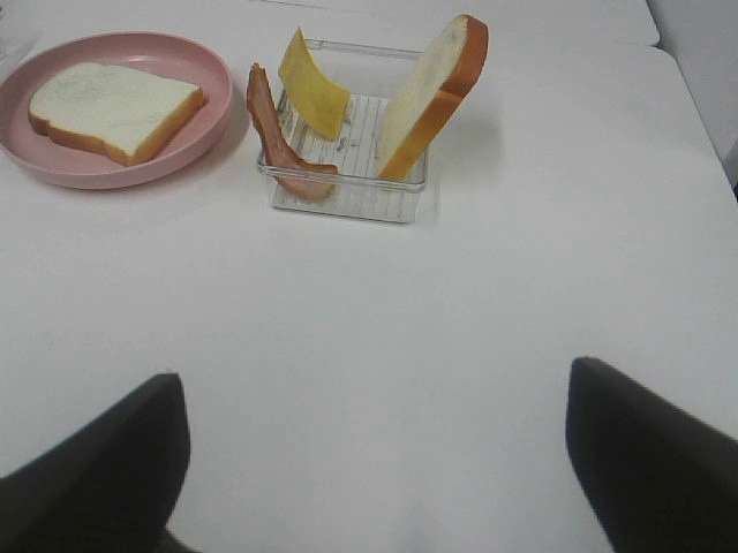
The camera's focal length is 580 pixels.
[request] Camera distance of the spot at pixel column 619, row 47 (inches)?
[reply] 26 inches.
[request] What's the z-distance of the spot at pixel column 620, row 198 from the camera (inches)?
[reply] 20 inches.
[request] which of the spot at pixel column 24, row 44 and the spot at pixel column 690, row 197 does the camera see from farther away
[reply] The spot at pixel column 24, row 44.
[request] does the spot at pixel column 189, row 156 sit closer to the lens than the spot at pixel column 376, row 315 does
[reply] No.
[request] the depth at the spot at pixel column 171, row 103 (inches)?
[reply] 20 inches.
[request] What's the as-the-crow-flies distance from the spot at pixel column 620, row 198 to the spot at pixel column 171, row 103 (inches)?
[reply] 16 inches.
